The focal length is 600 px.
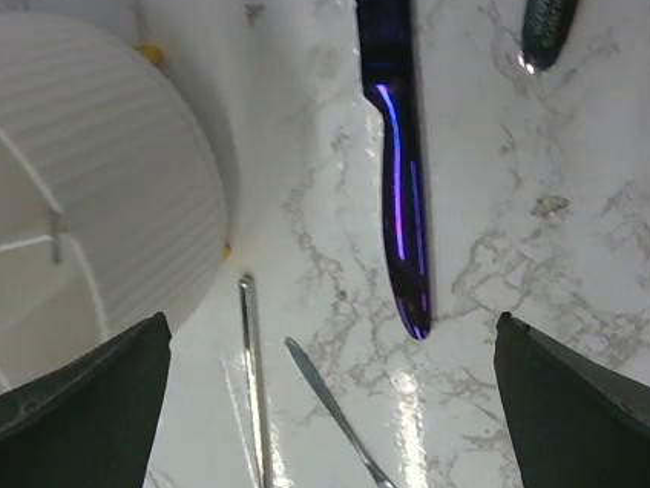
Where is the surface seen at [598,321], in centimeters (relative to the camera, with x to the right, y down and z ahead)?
(10.2, 2.9, 22.1)

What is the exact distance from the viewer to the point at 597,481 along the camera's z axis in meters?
0.088

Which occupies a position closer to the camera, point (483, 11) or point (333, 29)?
point (483, 11)

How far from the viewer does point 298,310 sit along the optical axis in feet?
0.907

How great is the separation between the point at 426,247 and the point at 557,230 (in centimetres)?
4.9

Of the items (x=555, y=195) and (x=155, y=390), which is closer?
(x=155, y=390)

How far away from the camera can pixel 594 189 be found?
20.0 cm

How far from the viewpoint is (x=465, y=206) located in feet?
0.727

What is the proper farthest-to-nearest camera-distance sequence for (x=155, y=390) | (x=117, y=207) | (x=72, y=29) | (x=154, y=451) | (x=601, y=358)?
(x=154, y=451), (x=601, y=358), (x=72, y=29), (x=117, y=207), (x=155, y=390)

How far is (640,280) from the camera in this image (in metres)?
0.208

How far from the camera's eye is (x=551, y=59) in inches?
7.33

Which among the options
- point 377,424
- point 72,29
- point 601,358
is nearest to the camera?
point 72,29

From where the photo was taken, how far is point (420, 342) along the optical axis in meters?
0.257

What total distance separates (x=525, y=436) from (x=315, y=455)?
21.3 cm

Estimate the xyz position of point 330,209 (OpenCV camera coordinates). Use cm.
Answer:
(0.2, -1.4, 24.5)

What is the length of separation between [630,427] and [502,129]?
0.141 meters

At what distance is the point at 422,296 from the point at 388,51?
96mm

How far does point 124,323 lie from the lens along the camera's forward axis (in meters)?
0.194

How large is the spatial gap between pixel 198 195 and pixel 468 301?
11.3 cm

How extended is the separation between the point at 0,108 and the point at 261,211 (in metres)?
0.116

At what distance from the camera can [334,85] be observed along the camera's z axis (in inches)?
8.70

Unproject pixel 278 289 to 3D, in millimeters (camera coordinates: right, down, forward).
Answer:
(-21, 21, 276)
